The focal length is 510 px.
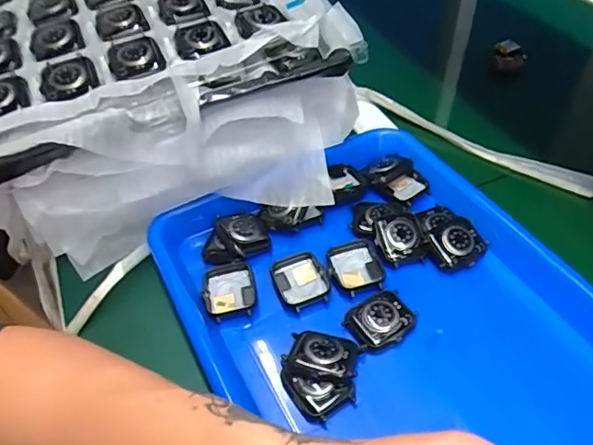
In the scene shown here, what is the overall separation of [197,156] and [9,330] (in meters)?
0.166

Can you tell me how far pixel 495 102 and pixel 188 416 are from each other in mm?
1018

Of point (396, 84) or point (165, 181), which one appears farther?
point (396, 84)

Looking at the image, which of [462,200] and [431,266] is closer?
[431,266]

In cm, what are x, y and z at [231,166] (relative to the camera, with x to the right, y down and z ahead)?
(-5.2, -4.5, 41.5)

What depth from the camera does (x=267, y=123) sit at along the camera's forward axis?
39.9 cm

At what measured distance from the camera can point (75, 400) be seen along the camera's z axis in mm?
277

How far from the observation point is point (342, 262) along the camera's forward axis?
0.396 meters

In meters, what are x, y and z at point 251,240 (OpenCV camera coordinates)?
(-0.036, 0.014, 0.412)

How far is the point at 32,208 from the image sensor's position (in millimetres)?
380

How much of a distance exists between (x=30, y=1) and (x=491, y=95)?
87.4 centimetres

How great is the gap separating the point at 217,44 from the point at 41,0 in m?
0.221

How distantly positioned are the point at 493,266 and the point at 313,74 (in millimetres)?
200

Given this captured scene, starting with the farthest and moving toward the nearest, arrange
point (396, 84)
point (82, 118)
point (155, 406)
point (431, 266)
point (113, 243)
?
point (396, 84) → point (113, 243) → point (431, 266) → point (82, 118) → point (155, 406)

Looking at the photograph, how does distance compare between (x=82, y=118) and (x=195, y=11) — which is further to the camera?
(x=195, y=11)

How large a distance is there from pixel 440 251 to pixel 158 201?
8.76 inches

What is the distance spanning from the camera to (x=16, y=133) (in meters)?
0.343

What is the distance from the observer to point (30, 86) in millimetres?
386

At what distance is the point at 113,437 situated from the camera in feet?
0.867

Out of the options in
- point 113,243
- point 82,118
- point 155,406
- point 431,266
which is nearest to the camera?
point 155,406

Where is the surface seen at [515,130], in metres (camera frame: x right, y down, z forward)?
(0.489, -0.206, 1.127)

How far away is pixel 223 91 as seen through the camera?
1.245ft

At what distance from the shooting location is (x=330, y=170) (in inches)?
17.67
